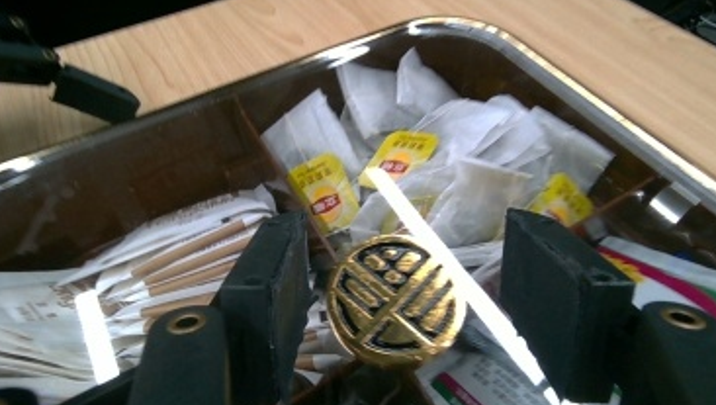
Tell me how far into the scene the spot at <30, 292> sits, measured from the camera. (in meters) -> Somewhere near 0.157 m.
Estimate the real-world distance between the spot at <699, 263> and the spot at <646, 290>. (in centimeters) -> Roughly 3.3 cm in a straight line.
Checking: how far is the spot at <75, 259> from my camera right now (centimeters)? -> About 19.6 cm from the camera.
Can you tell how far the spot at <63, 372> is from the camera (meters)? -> Close to 0.122 m.
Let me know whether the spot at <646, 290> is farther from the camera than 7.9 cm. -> yes
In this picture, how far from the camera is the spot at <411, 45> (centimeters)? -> 21.5 cm or so.
